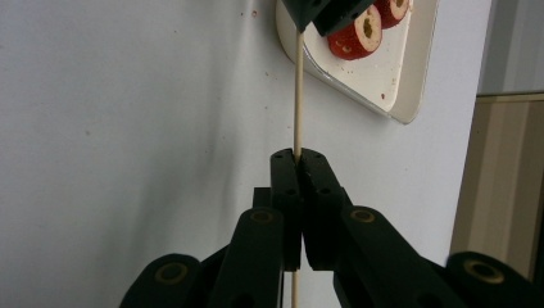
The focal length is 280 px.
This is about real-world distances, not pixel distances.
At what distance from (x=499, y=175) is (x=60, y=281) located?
1379 millimetres

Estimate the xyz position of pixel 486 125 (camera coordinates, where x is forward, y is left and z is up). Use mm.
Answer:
(1149, -894, 119)

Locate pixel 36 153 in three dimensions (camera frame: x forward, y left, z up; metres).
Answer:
(0.077, 0.066, 0.000)

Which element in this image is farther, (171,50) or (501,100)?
(501,100)

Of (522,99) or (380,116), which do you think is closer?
(380,116)

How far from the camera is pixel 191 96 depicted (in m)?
0.107

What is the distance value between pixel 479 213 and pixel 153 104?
1353mm

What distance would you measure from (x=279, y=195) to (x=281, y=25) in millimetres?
85

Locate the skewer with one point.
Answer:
(298, 90)

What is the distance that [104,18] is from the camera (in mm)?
85

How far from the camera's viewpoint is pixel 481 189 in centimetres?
110.7

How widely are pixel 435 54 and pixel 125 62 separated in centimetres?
29.1

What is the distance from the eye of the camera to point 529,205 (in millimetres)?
1010

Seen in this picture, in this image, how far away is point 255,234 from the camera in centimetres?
6.1

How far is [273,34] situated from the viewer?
13.3 cm

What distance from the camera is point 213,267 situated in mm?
61

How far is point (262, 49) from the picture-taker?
12.9 cm

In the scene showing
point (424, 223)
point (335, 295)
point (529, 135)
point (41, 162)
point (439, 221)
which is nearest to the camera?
point (41, 162)
